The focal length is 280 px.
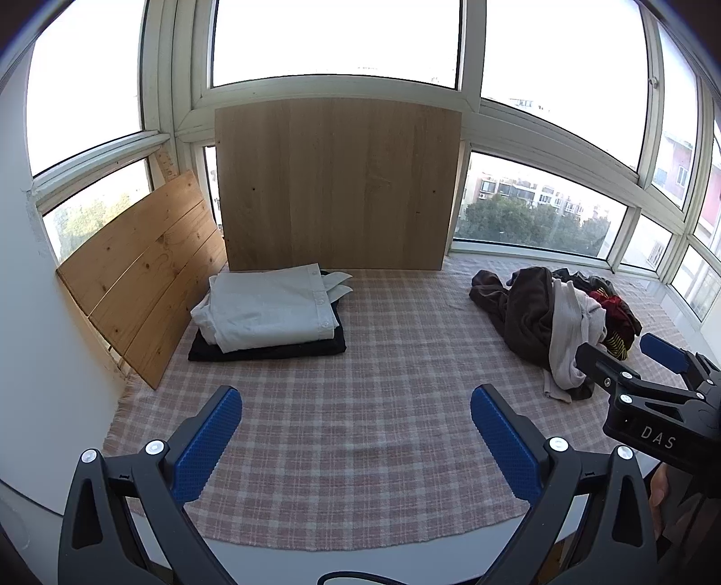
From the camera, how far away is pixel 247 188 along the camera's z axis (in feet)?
1.786

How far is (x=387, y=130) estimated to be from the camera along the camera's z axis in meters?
0.498

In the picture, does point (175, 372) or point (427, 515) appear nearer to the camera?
point (427, 515)

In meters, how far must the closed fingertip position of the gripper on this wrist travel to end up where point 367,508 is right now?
0.264

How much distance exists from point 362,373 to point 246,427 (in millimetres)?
203

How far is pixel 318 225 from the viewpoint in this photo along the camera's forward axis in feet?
1.997

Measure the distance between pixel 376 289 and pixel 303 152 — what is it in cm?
34.3

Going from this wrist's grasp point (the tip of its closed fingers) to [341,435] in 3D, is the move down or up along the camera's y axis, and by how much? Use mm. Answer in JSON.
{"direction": "down", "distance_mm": 151}

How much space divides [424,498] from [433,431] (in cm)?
10.4

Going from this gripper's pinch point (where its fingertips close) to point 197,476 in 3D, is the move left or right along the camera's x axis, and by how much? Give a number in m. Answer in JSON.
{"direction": "left", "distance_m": 0.053}

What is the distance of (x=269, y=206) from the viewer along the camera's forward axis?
0.573m

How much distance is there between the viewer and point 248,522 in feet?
0.795

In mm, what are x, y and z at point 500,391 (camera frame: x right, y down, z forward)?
(251, 153, 415)

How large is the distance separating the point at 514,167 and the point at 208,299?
0.853 metres

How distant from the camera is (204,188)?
604 mm

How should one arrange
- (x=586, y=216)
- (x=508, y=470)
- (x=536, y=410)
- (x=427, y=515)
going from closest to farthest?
(x=508, y=470), (x=427, y=515), (x=536, y=410), (x=586, y=216)

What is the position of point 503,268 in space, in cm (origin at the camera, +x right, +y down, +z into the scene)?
(43.7, -10.3, 73.2)

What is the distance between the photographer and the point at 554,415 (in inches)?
14.42

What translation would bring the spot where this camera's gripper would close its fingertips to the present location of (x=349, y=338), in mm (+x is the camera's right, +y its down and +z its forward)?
(-11, 30, 369)

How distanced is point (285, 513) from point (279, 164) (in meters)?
0.623

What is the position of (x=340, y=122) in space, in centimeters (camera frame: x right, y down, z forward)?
(-3.3, -37.4, 48.3)

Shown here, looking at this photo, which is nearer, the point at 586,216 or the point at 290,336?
the point at 290,336

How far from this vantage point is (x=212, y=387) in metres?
0.395

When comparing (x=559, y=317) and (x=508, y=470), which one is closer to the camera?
(x=508, y=470)

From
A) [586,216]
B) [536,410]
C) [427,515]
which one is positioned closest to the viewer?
[427,515]

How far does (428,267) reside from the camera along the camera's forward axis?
0.687 m

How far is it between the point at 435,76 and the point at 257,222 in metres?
0.550
